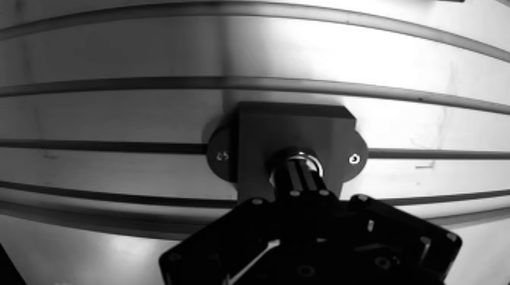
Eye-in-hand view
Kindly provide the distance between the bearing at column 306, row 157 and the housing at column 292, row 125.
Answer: Approximately 22mm.
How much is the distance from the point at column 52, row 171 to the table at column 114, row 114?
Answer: Approximately 94mm.
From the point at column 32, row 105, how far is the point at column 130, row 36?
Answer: Approximately 110mm.
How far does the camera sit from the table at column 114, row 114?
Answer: Approximately 199mm.
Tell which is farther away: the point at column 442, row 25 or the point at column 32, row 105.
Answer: The point at column 32, row 105.
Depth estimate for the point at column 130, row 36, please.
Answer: Approximately 175mm.
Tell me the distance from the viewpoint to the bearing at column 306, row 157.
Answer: Approximately 180mm.
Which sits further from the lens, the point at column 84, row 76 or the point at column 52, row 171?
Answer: The point at column 52, row 171.
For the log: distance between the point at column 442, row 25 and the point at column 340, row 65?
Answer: Approximately 92mm.
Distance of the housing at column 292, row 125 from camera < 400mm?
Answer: Yes.
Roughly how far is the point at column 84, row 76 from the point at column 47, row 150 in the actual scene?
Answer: Approximately 84mm.
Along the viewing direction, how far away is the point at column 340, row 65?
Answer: Approximately 184mm.
